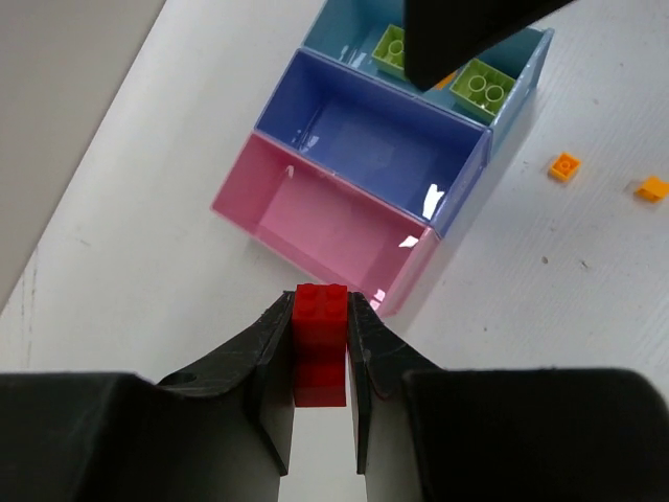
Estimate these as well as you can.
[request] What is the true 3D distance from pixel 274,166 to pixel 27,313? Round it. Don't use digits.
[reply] Thirty-seven centimetres
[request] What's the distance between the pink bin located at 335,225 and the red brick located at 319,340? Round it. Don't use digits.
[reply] Twenty-six centimetres
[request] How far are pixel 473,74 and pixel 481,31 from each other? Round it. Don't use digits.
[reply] Twenty-one centimetres
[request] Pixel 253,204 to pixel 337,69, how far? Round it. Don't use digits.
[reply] Fourteen centimetres
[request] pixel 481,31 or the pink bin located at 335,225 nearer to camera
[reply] Pixel 481,31
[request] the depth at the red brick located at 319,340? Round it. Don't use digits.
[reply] Twelve centimetres
